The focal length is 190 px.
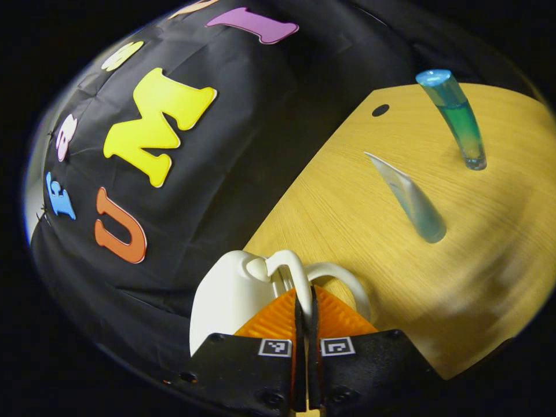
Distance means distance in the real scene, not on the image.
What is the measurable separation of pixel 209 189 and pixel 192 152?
12.1 cm

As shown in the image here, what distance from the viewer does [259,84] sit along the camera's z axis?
350mm

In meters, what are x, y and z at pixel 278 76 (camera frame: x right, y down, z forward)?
(-0.018, -0.378, 0.349)

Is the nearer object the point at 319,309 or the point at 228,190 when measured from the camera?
the point at 319,309

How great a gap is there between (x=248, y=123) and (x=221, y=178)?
0.17m

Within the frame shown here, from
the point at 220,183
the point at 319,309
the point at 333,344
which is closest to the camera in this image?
the point at 333,344

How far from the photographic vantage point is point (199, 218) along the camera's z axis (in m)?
0.49

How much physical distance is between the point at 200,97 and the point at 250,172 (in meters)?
0.27

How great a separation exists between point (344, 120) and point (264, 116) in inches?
8.99

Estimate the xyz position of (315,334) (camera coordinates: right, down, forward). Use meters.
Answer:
(0.016, 0.073, 0.071)

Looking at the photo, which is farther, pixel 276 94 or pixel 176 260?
pixel 176 260

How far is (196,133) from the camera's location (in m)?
0.38

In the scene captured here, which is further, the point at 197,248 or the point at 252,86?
the point at 197,248

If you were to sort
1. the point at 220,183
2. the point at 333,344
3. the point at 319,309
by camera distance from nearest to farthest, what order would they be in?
1. the point at 333,344
2. the point at 319,309
3. the point at 220,183

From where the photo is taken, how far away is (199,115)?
0.36 meters

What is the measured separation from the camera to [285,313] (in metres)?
0.10

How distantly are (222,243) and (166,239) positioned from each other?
0.19 m

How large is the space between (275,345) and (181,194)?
0.48 metres

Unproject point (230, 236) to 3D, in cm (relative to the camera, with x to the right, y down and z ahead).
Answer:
(-14.4, 9.3, 53.6)

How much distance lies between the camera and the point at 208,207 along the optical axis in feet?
1.58

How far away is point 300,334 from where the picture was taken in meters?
0.07

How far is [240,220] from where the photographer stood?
1.700 ft

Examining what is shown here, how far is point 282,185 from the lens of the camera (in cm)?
49.7
